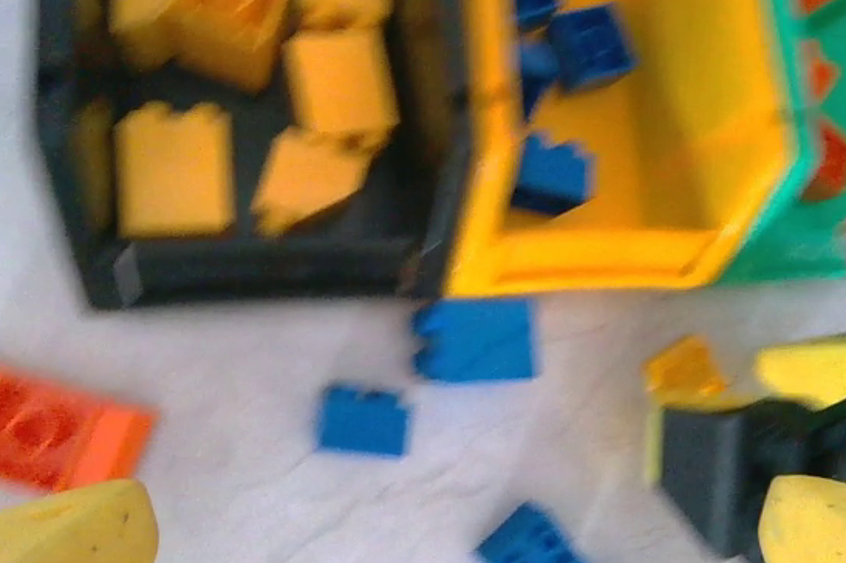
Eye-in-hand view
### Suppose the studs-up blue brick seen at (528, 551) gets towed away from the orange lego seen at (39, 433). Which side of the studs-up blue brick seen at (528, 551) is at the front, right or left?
right

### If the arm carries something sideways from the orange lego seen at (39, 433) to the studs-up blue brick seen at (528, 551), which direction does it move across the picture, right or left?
right

